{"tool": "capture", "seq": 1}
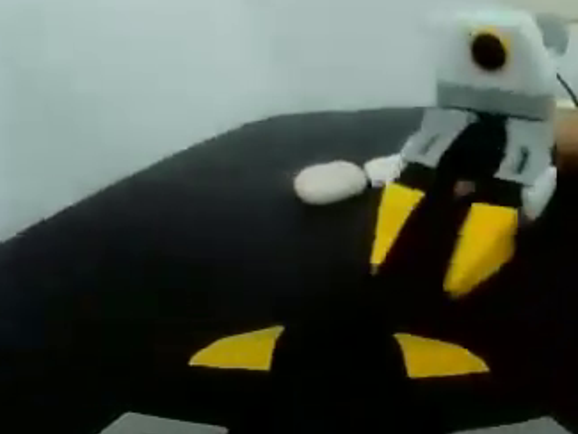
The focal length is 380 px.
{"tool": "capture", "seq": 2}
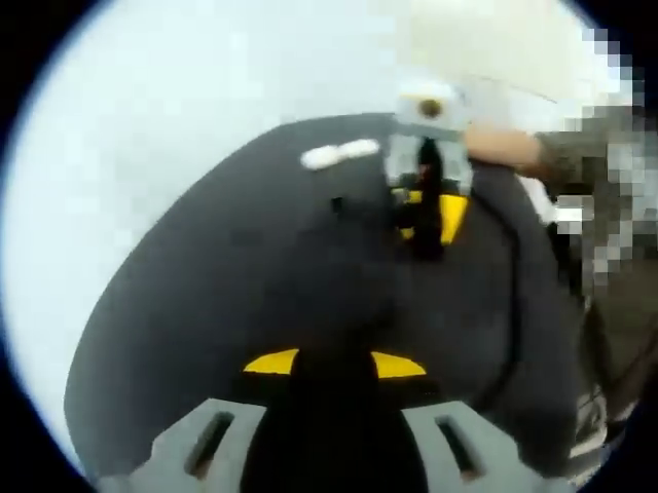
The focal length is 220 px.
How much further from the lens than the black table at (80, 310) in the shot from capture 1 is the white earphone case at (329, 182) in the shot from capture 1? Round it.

about 8 cm

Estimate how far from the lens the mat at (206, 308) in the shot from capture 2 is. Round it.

about 18 cm

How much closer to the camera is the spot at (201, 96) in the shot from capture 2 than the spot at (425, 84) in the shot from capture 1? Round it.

24 cm

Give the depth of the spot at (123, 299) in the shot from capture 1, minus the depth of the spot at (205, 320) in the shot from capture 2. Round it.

7 cm

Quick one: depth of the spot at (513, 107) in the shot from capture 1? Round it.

about 19 cm

